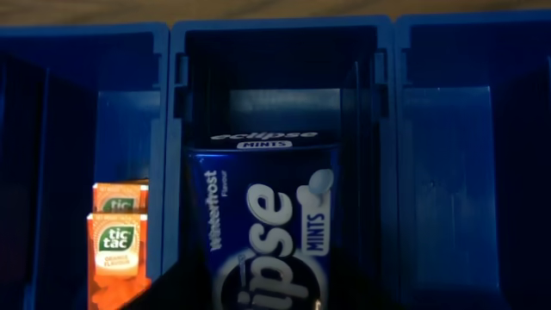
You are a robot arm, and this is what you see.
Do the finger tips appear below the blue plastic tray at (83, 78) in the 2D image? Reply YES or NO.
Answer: YES.
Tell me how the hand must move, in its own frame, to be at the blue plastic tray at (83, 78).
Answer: Move the gripper 12.5 cm to the left, 3.4 cm up and 10.6 cm forward.
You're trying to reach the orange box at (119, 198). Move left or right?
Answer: My answer: left.
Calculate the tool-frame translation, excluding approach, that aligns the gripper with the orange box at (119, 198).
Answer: Aligning the claw with the orange box at (119, 198) in the gripper's own frame takes 9.4 cm to the left and 2.7 cm down.
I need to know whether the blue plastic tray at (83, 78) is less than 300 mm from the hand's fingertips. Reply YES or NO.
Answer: YES
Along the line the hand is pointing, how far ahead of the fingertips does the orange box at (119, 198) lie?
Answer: Something like 6.1 cm.
